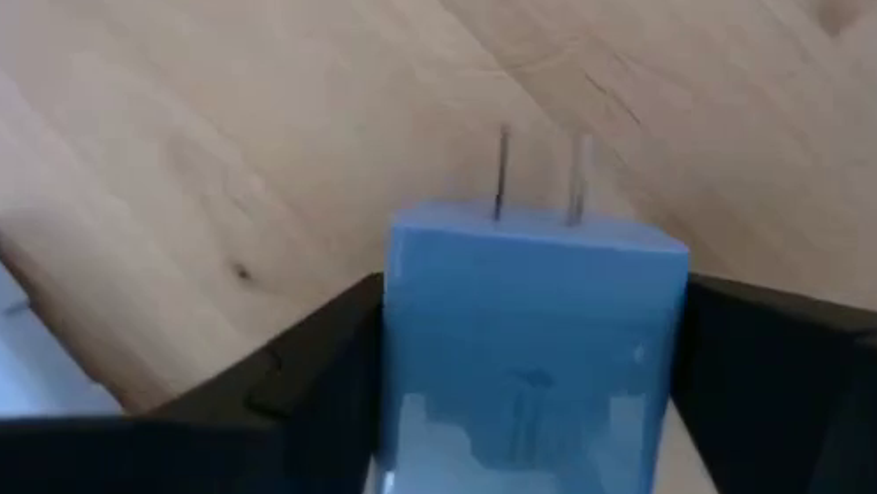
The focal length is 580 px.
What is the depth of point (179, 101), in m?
0.109
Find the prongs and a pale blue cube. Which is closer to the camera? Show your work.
Prongs: at (503, 176), depth ~ 10.8 cm
Pale blue cube: at (533, 328), depth ~ 8.2 cm
Depths: 8.2 < 10.8
Closer to the camera: pale blue cube
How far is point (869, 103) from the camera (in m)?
0.104
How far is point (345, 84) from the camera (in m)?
0.107
